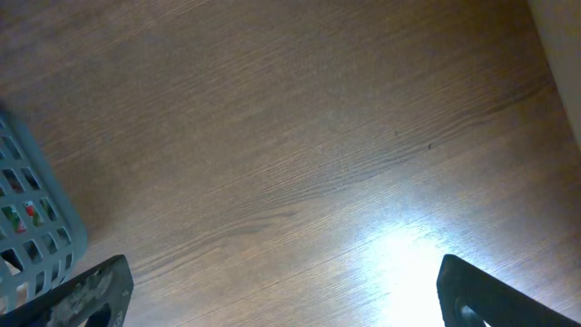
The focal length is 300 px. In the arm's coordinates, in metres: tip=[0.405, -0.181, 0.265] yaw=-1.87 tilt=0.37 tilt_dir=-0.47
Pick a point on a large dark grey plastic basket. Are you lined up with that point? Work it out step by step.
Large dark grey plastic basket: pixel (57, 236)
Spot straight below the gripper: (274, 176)
Offset right in the picture ≈ -0.226 m
Offset up in the picture ≈ -0.057 m
Picture right, in the arm's axes = (cos(yaw), sin(yaw)) = (cos(-1.87), sin(-1.87)) = (-0.295, -0.956)
Picture up, in the arm's axes = (-sin(yaw), cos(yaw)) = (0.956, -0.295)
Move = offset right × picture right + offset up × picture up = -0.226 × (-0.295, -0.956) + (-0.057) × (0.956, -0.295) = (0.012, 0.233) m
Target = tip + move = (0.405, -0.181) + (0.012, 0.233) = (0.417, 0.052) m
Length of the move = √(0.012² + 0.233²) = 0.233 m
Lined up (within 0.02 m)? 0.233 ≥ 0.02, so no
